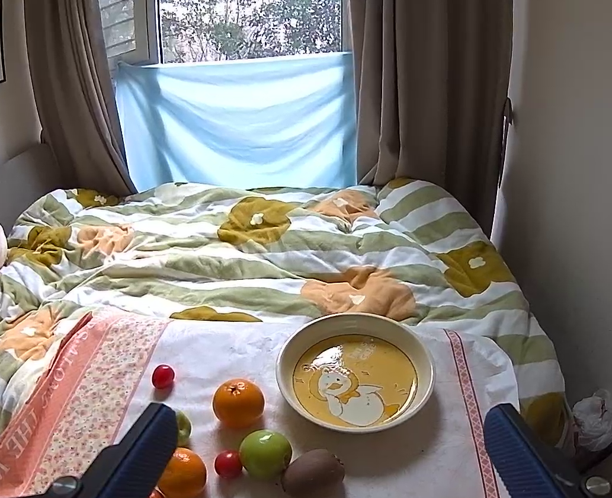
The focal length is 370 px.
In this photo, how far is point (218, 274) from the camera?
100.1 centimetres

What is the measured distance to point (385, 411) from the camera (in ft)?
1.295

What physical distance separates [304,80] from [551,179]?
1.073 meters

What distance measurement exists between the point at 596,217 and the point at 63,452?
123.0cm

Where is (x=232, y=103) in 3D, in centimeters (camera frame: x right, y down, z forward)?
(-34.0, -67.6, 156.1)

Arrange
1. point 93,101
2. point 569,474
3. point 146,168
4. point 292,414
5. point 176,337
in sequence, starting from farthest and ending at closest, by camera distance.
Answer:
point 146,168
point 93,101
point 176,337
point 292,414
point 569,474

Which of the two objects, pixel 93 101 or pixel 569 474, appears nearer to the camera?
pixel 569 474

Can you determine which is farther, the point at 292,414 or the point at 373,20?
the point at 373,20

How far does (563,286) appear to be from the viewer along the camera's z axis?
90.8cm

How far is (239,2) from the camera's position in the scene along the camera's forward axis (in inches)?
53.15

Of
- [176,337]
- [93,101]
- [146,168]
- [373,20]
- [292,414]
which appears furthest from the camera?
[146,168]

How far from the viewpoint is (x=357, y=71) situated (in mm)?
1279

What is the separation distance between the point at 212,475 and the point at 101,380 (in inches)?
9.64

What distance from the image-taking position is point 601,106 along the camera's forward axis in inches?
26.85

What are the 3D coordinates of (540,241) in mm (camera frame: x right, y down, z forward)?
(797, -52, 1062)

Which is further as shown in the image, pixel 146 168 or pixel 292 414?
pixel 146 168

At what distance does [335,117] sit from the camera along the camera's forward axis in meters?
1.560

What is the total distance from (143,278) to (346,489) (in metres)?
0.890

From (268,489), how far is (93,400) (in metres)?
0.290

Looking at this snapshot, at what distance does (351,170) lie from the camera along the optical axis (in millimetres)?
1634

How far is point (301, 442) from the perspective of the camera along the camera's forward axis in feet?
1.216

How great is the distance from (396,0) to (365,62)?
0.278 m

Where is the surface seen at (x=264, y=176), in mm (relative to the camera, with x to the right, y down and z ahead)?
(-197, -343, 1697)
